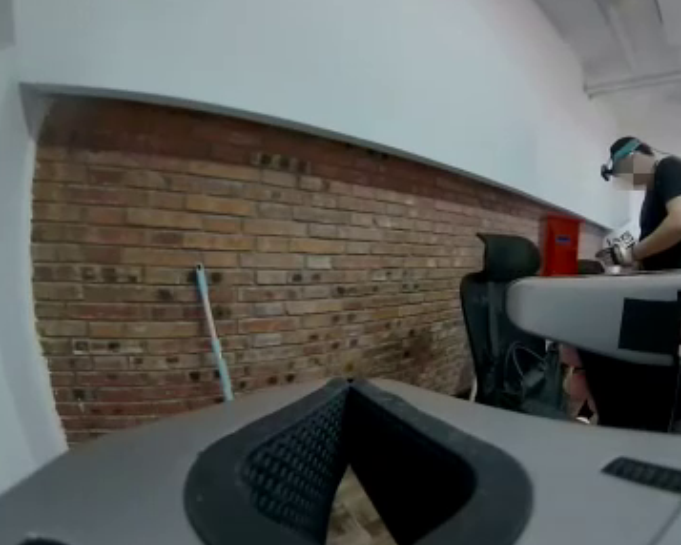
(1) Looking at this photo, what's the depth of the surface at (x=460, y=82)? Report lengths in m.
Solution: I'd estimate 1.119 m.
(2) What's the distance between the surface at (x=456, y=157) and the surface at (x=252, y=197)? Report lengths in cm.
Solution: About 90.0 cm, straight-line.
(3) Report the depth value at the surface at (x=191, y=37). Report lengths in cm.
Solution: Looks like 57.9 cm.
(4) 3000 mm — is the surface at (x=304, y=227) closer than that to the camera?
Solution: yes
